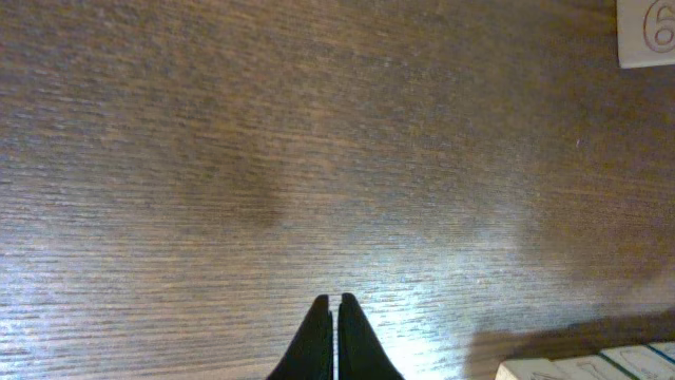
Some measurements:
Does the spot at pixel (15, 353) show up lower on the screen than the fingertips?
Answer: Yes.
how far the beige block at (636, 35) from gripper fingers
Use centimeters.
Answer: Measured at the fingertips, my distance to the beige block at (636, 35) is 14.6 cm.
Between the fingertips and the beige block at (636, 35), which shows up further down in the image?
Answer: The fingertips are further down in the image.
